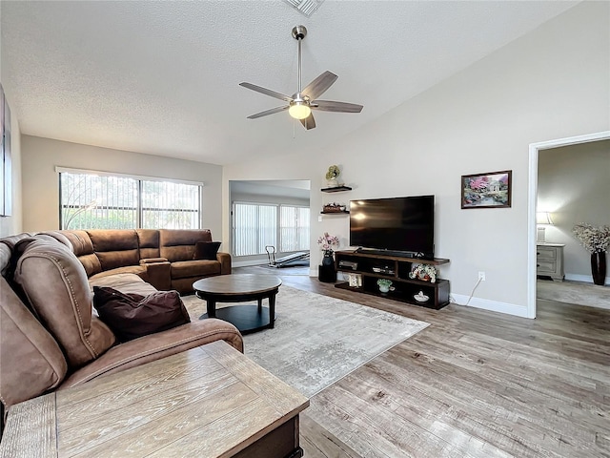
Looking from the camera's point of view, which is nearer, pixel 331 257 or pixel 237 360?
pixel 237 360

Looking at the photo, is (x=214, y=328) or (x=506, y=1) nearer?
(x=214, y=328)

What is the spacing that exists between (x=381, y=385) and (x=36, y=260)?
82.2 inches

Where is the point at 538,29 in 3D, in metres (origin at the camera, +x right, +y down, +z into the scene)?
(2.81, -2.40, 3.34)

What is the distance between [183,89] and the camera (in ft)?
11.1

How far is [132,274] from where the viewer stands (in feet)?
12.2

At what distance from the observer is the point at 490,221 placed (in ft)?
12.2

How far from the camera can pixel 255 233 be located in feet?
27.2

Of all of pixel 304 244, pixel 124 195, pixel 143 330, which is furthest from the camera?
pixel 304 244

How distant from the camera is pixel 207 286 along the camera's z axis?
2.95 meters

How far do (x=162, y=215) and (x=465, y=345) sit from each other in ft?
17.7

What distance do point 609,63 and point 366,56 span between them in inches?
99.3

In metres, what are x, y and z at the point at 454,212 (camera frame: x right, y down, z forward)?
(2.17, -0.24, 4.05)

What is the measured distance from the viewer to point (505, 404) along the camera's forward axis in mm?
1791

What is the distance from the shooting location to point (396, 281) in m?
4.38

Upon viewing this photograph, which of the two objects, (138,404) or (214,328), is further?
(214,328)

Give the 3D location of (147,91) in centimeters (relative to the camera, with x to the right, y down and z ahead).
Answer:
(-189, -165, 332)

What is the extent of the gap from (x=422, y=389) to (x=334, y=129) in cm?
440

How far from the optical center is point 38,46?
249 centimetres

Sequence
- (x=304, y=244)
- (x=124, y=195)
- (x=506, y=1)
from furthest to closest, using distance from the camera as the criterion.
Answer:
(x=304, y=244) → (x=124, y=195) → (x=506, y=1)

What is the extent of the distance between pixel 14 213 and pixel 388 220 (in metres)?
4.83

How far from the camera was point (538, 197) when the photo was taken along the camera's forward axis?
5824 millimetres

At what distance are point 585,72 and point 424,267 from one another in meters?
2.82
